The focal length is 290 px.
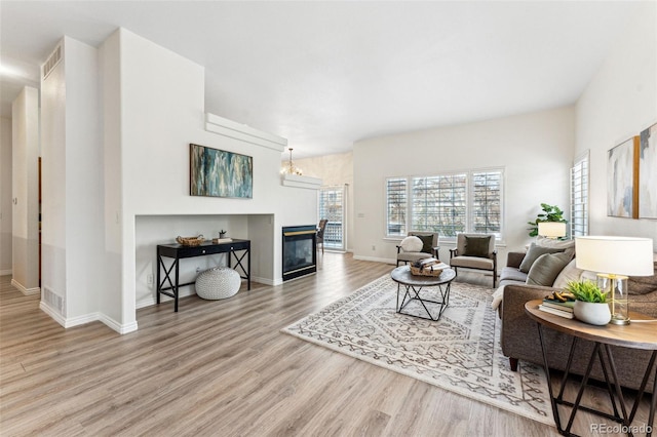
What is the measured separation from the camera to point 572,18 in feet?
9.37

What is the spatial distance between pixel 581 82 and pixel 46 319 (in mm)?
7729

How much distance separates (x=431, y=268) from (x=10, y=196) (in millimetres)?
7754

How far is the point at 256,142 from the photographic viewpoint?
4395 millimetres

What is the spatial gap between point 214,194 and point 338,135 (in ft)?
13.6

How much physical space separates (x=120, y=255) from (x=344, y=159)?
707cm

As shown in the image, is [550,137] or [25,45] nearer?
[25,45]

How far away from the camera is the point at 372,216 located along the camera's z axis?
7.43 meters

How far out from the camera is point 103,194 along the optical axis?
128 inches

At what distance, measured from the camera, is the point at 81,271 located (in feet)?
10.6

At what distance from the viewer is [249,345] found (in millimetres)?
2738

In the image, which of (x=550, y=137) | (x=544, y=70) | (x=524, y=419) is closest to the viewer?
(x=524, y=419)

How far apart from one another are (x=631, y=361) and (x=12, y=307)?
249 inches

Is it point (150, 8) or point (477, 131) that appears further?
point (477, 131)

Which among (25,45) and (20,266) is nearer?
(25,45)

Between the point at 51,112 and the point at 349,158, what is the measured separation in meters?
6.91

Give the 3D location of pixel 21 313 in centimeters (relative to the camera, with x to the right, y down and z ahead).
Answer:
(-374, 116, 349)

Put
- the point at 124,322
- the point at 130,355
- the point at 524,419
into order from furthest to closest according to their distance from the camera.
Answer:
1. the point at 124,322
2. the point at 130,355
3. the point at 524,419

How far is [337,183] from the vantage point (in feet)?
30.6

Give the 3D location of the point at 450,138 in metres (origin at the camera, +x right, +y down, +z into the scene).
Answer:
(2.67, -1.74, 6.28)

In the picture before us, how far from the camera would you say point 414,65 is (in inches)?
146

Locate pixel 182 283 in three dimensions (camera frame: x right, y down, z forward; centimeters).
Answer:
(-214, 95, 419)

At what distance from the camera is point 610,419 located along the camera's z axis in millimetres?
1757
